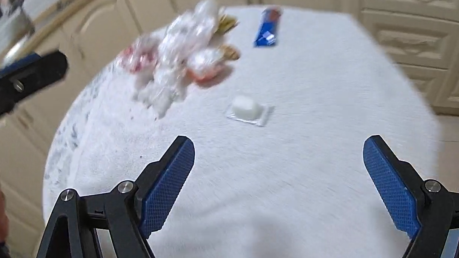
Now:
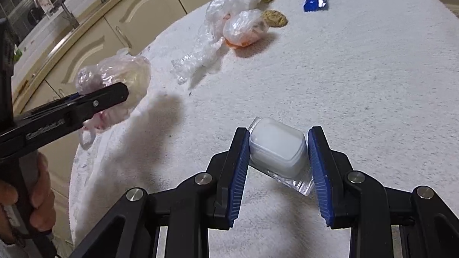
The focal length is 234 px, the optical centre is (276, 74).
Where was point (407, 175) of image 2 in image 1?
[337, 187]
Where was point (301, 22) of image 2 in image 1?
[251, 56]
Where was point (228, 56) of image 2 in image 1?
[190, 86]
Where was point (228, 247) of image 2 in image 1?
[203, 246]
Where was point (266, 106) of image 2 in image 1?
[224, 133]
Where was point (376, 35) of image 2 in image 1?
[315, 73]
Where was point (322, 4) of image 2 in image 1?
[271, 41]
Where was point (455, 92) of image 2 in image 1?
[378, 124]
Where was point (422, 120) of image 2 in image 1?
[349, 146]
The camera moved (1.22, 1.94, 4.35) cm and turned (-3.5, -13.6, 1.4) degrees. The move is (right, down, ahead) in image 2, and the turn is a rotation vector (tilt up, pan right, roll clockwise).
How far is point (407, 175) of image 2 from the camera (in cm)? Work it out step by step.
Same point in image 1: (337, 187)
Lens distortion: too large to triangulate
Estimated depth ≈ 11.0 cm
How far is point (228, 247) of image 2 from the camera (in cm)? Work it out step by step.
Same point in image 1: (203, 246)
Lens distortion: too large to triangulate
Estimated depth ≈ 11.2 cm
